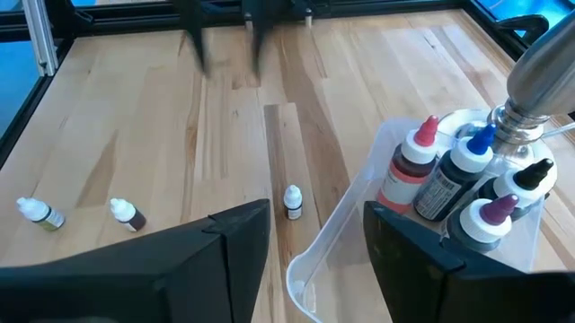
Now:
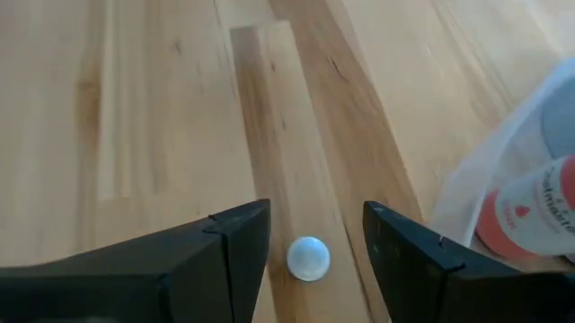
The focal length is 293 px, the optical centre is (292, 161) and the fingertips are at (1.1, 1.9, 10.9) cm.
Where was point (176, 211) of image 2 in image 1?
[232, 188]
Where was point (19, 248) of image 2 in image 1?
[155, 202]
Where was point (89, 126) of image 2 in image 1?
[190, 149]
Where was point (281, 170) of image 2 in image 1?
[284, 171]
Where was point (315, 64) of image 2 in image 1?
[307, 124]
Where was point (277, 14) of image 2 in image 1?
[288, 99]
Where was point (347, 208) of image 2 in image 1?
[316, 189]
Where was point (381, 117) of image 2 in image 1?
[337, 149]
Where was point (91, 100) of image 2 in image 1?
[192, 136]
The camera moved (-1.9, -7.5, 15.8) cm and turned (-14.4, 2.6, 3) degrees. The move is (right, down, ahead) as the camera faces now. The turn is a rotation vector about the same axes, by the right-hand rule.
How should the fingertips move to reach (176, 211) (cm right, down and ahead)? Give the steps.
Same point in image 1: (232, 188)
Lens distortion: small
Without the rotation = (232, 188) rotated by (14.4, -2.6, -3) degrees = (217, 117)
Parallax in y = 117 - 211 = -94 px
Pixels from centre = 117 - 161 = -44 px
Depth = (focal length * move down - pixels from centre * move ahead) / parallax = (293 * (-7.5) - (-44) * 15.8) / (-94) = (-2197.5 - (-695.2)) / (-94) = -1502.3 / (-94) = 16.0 cm
Right of the camera = (x - centre x) * depth / focal length = (176 - 292) * 16.0 / 293 = -6.3 cm
Down from the camera = (y - centre y) * depth / focal length = (211 - 161) * 16.0 / 293 = 2.7 cm
From the fingertips = (right, down, depth) - fingertips = (-6.3, 2.7, 16.0) - (1.1, 1.9, 10.9) = (-7.4, 0.8, 5.1) cm
Between the fingers? no
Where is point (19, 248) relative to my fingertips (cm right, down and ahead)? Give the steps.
Same point in image 1: (155, 202)
Lens distortion: small
Without the rotation = (155, 202) rotated by (14.4, -2.6, -3) degrees = (140, 136)
Parallax in x = 140 - 19 = 121 px
Pixels from centre = 140 - 292 = -152 px
Depth = (focal length * move right - pixels from centre * move ahead) / parallax = (293 * (-1.9) - (-152) * 15.8) / 121 = (-556.7 - (-2401.6)) / 121 = 1844.9 / 121 = 15.2 cm
Right of the camera: about -14.4 cm
Down from the camera: about 4.5 cm
From the fingertips = (right, down, depth) - fingertips = (-14.4, 4.5, 15.2) - (1.1, 1.9, 10.9) = (-15.5, 2.6, 4.3) cm
Between the fingers? no
